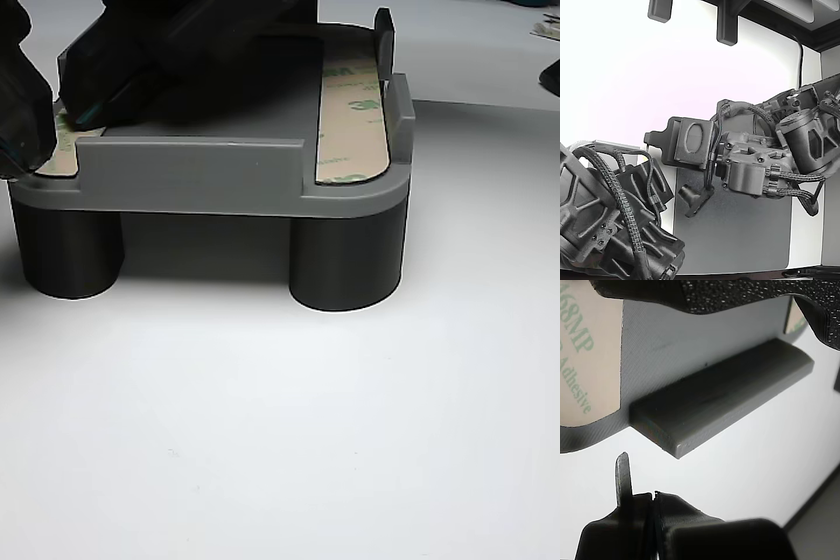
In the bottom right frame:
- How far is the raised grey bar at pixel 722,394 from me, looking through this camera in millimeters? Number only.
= 136
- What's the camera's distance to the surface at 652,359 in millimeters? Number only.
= 122
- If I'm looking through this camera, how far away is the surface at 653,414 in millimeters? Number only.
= 121
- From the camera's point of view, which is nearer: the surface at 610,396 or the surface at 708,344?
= surface at 610,396
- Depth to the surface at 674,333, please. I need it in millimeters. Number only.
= 124
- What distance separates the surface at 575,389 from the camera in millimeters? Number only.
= 101
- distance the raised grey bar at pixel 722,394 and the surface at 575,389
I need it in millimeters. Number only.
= 53
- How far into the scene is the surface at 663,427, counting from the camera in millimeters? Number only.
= 117
